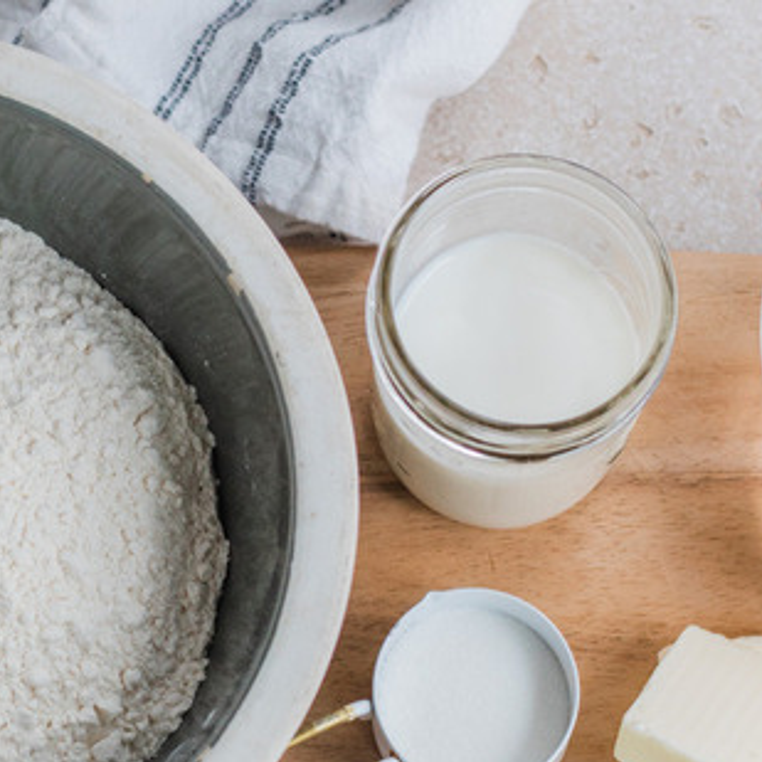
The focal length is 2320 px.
Teleop here, how wide is the glass jar of milk at (514, 339) so I can set the jaws (inches)? Reply in plain English.
Answer: Best guess: 3.0 in.
Give me the range from the camera to the metal measuring cup at (454, 708). (in inches) Reply in plain English.
Answer: 23.2 in or so.
What is the direct line distance between the metal measuring cup at (454, 708) and the glass jar of milk at (514, 339) (inches)? Reply in plain English.
Answer: About 3.7 in.
